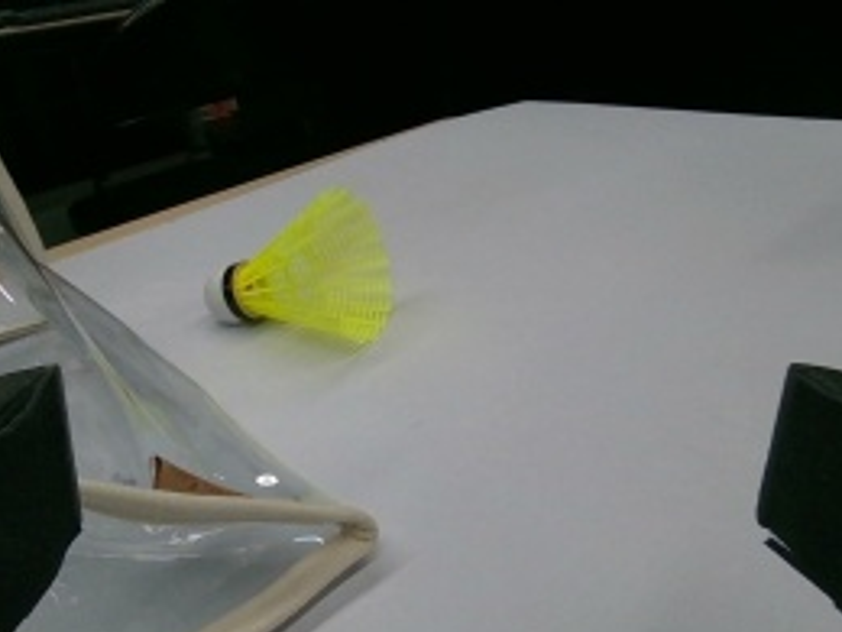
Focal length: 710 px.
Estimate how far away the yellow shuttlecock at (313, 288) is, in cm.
30.8
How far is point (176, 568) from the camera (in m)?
0.19
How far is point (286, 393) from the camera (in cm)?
27.1
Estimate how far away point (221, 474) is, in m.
0.23
